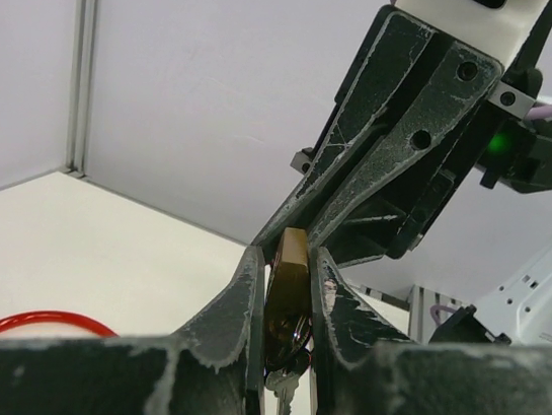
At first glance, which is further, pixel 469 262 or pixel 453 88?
pixel 469 262

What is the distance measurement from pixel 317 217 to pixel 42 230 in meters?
0.63

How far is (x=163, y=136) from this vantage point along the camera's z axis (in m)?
0.85

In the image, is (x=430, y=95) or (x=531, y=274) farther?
(x=531, y=274)

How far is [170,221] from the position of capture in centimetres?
79.1

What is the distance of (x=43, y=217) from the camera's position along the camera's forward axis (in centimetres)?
70.3

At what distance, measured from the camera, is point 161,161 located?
87.4cm

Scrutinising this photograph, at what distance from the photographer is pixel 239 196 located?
845mm

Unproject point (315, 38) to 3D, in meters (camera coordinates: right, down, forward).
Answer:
(0.065, -0.273, 0.700)

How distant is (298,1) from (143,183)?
46.6cm

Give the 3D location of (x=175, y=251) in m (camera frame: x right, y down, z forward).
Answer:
(-0.159, 0.070, 0.711)

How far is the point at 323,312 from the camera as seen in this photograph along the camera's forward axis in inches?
3.52

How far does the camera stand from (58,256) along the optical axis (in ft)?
2.06

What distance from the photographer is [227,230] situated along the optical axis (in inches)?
34.63

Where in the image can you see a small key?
(284, 391)

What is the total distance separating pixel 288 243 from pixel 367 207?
6.3 cm

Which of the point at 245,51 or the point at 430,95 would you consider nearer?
the point at 430,95

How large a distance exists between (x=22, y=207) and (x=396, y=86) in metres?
0.71
